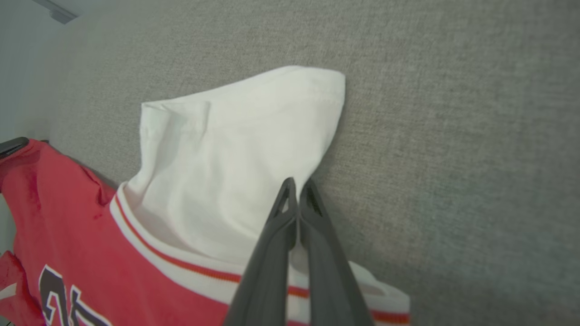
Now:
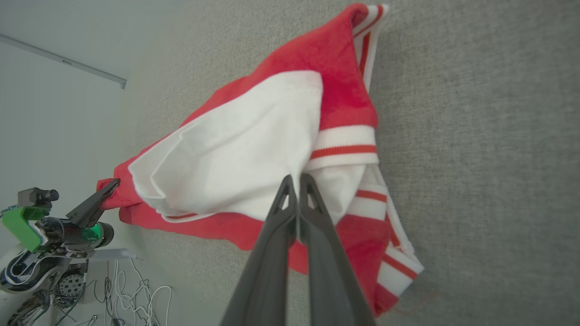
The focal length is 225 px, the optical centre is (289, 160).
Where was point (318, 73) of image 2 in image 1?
moved
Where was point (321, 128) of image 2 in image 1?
moved
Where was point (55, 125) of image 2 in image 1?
out of view
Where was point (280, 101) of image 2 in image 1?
moved
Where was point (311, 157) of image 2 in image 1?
moved
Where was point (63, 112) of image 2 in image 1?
out of view
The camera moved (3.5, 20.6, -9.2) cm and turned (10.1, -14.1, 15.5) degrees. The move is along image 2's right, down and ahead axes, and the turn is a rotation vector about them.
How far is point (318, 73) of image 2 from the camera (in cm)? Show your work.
In image 1: it moved, so can't triangulate
Estimated depth ≈ 10.2 cm
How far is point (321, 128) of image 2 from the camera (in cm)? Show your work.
In image 1: it moved, so can't triangulate
Estimated depth ≈ 10.2 cm
